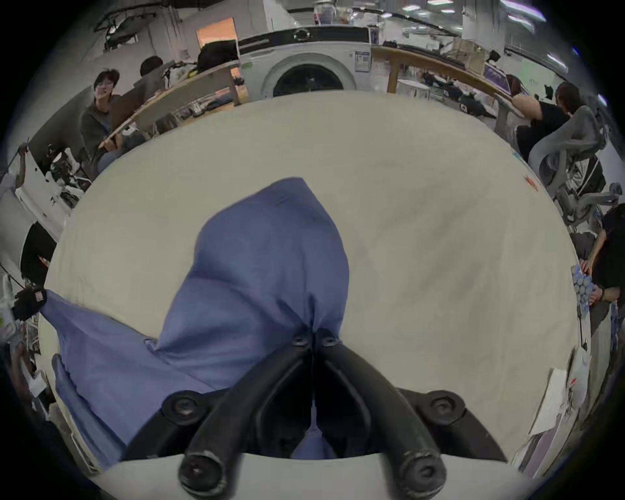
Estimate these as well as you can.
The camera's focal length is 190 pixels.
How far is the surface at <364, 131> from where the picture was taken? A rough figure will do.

0.27 metres

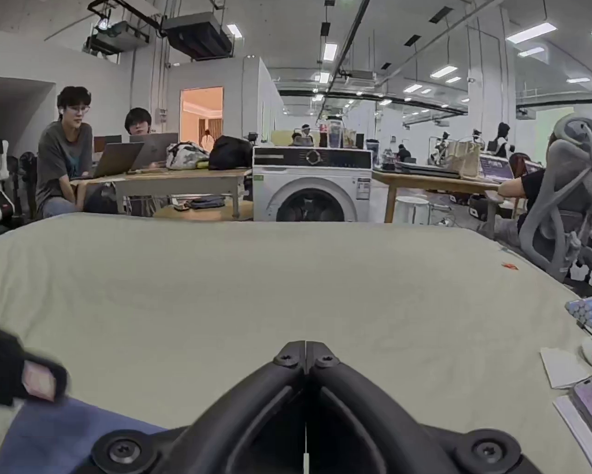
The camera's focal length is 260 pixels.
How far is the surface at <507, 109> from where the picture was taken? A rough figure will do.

4.31 metres

